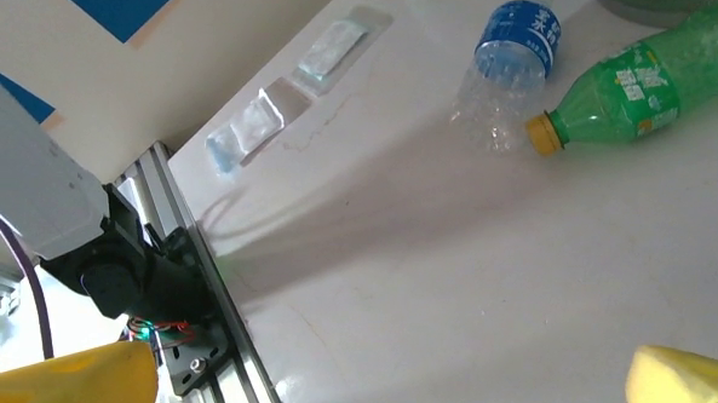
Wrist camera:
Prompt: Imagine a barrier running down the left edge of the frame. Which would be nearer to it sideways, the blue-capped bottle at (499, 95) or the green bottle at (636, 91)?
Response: The blue-capped bottle.

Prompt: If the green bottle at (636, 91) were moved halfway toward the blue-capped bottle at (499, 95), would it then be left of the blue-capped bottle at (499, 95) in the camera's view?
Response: No.

